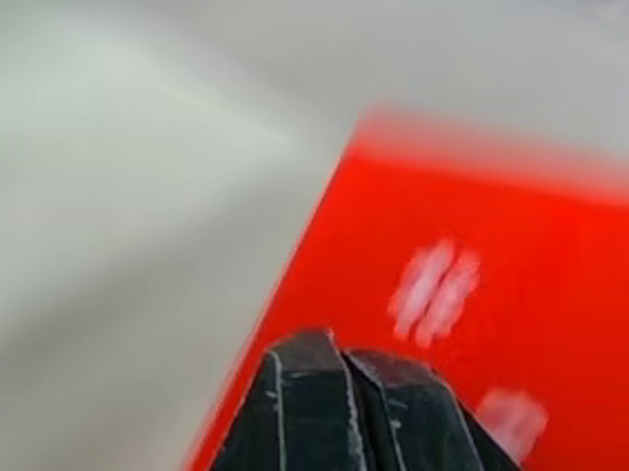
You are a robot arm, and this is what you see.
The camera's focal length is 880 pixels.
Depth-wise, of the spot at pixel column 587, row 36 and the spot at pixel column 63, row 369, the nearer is the spot at pixel column 63, row 369.
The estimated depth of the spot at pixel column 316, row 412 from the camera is 7.5 centimeters.
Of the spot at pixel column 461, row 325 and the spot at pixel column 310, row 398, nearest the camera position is the spot at pixel column 310, row 398.
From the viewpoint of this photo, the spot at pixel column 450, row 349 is 13.0 centimeters away.
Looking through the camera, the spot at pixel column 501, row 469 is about 7.2 centimeters away.
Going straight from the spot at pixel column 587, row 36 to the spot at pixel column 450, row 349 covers 25.7 centimeters.
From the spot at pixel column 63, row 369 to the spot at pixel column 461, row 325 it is 13.6 centimeters.
